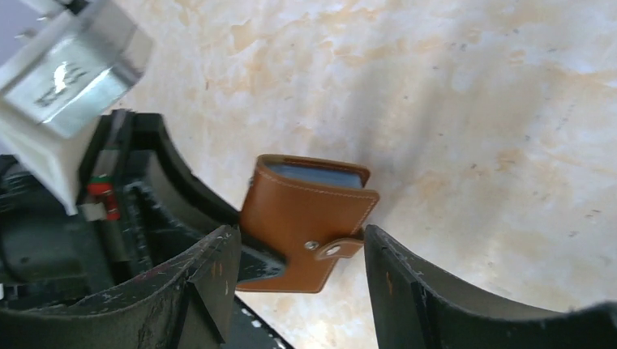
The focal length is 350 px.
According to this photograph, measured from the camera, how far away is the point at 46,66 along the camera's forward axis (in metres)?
0.107

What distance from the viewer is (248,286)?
0.235m

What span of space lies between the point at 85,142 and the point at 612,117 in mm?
244

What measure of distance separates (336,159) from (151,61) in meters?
0.320

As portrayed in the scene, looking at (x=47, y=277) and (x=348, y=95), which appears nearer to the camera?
(x=47, y=277)

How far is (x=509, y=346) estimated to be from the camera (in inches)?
1.84

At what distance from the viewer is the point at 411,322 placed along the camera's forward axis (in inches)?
3.23

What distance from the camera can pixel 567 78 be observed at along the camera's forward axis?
0.600 feet

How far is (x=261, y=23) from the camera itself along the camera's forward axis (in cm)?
32.6

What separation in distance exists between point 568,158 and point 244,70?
0.270m

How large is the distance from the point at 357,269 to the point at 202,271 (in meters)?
0.184

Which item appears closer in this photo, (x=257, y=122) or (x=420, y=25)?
(x=420, y=25)

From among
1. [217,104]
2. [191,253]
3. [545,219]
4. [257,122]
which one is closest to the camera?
[191,253]

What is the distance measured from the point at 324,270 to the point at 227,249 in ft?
0.439

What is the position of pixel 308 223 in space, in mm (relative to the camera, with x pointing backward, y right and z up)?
(-212, 0, -30)

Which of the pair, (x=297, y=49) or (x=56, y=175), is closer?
(x=56, y=175)

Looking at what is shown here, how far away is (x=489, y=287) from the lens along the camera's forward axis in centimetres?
20.5

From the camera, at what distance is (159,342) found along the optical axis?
69 mm

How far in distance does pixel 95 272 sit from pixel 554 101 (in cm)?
24.5

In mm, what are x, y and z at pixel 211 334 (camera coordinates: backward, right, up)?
(-105, -30, -49)

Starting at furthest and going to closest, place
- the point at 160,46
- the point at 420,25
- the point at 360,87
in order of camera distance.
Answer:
1. the point at 160,46
2. the point at 360,87
3. the point at 420,25

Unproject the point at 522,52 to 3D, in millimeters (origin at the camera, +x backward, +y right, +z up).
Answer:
(-196, 119, 68)

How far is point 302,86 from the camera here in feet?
0.972
